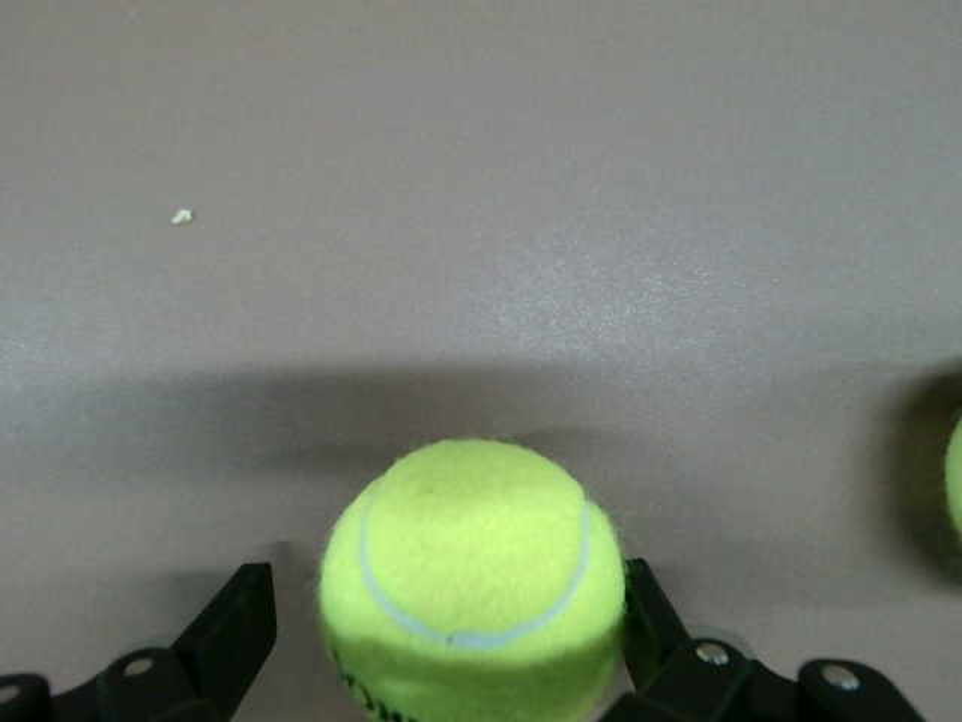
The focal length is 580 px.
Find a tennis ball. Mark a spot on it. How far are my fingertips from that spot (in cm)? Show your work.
Where the fingertips would meet: pixel (446, 575), depth ≈ 16.4 cm
Tennis ball: pixel (472, 585), depth ≈ 10.8 cm
Forward = object depth - fingertip depth = 10.8 - 16.4 = -5.6 cm
Right of the fingertips ≈ 0.9 cm
Down from the fingertips ≈ -1.8 cm
Straight-line distance = √(forward² + right² + down²) = √((-5.6)² + 0.9² + (-1.8)²) = 6.0 cm
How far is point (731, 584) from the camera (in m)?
0.162
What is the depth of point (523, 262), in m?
0.164
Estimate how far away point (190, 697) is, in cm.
9.3
